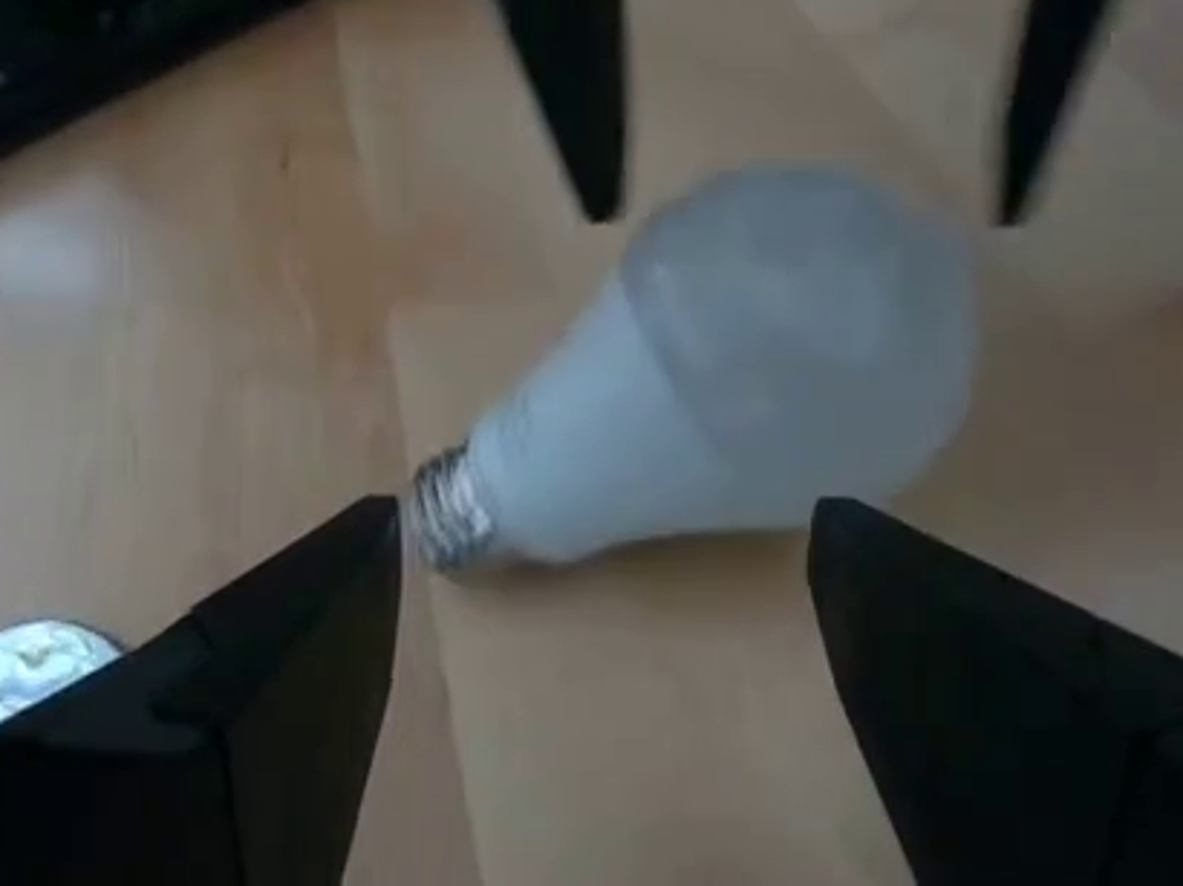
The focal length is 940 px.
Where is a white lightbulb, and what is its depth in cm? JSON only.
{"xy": [745, 411], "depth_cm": 14.8}
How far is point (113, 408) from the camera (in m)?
0.265
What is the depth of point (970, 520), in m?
0.162
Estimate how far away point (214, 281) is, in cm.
28.1
